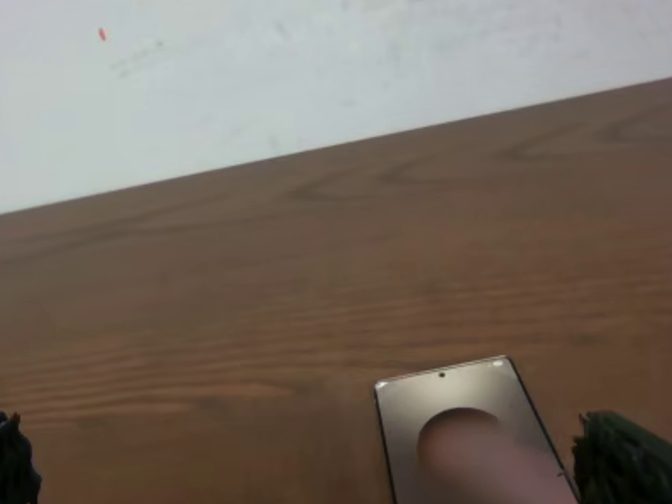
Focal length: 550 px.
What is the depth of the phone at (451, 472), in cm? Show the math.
True size ≈ 7.8 cm
Opposite edges: (392, 484), (555, 453)
Size in pixels = √((555 - 392)² + (484 - 453)²) = 166 px
Depth = focal length · true size / size in pixels = 550 · 7.8 / 166 = 25.8 cm
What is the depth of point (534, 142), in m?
0.518
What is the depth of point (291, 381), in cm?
32.9
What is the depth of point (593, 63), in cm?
56.7
